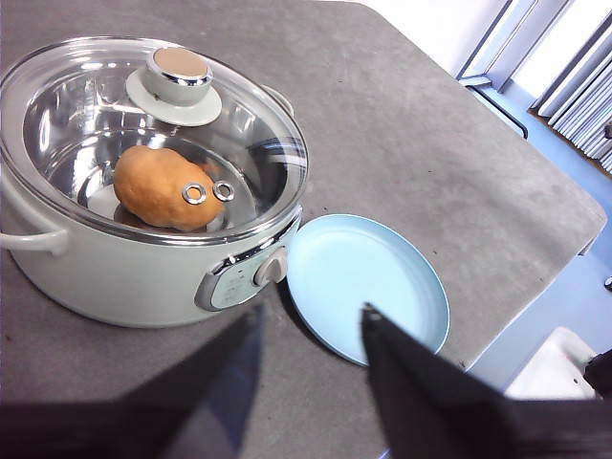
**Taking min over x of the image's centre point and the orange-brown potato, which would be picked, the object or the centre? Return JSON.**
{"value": "the object"}

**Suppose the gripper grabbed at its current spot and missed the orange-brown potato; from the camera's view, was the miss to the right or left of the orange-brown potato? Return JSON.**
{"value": "right"}

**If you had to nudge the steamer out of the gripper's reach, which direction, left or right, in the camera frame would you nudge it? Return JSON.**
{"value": "left"}

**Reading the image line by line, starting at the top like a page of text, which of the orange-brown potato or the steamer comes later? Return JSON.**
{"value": "the steamer"}

